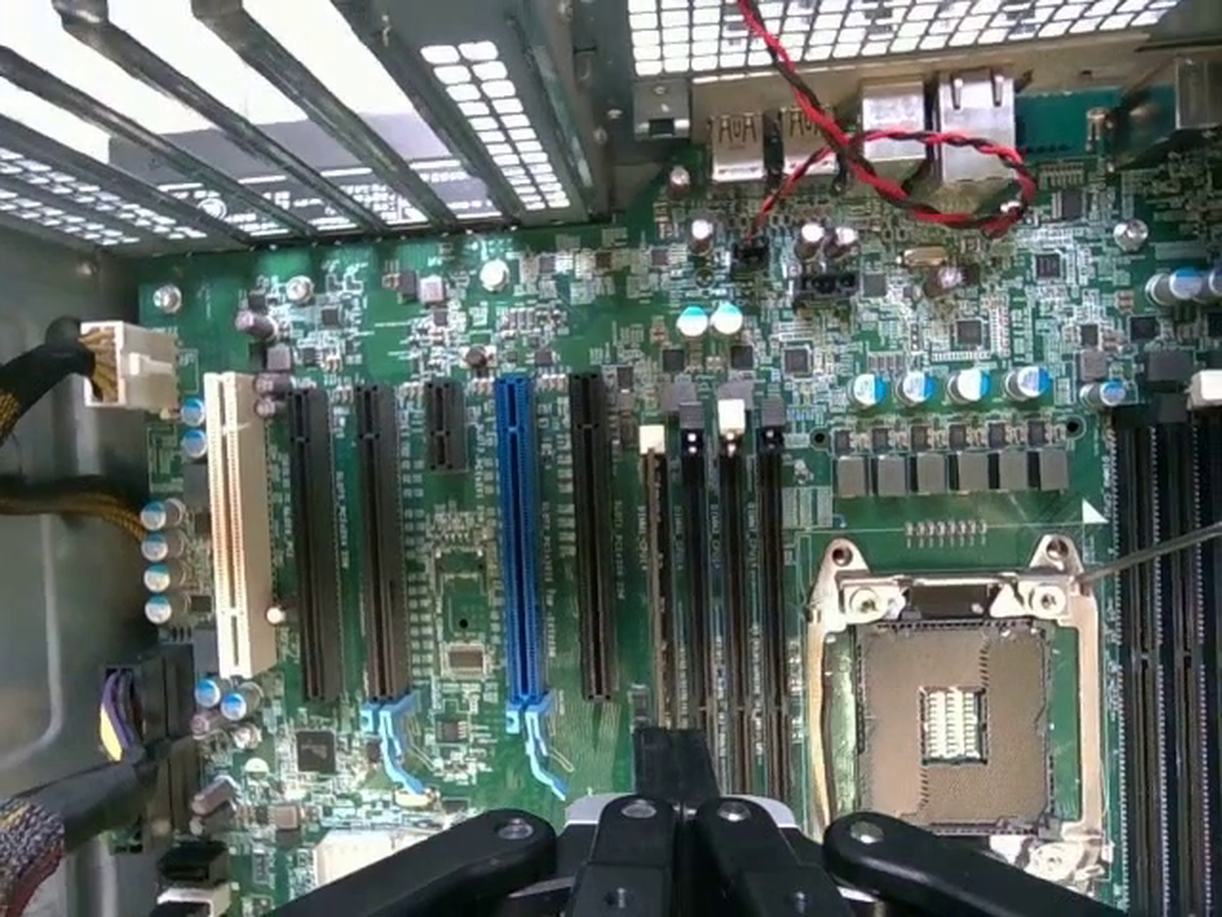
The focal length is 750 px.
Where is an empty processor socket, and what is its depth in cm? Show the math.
Pixel: (949, 711)
Opposite edges: (862, 727), (1047, 727)
Size in the image = 1047 − 862 = 185 px
Real size ≈ 4.9 cm
Depth = focal length × real size / size in the image = 750 × 4.9 / 185 = 19.9 cm
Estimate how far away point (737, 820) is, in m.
0.11
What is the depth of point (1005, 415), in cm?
20.2
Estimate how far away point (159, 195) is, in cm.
17.9
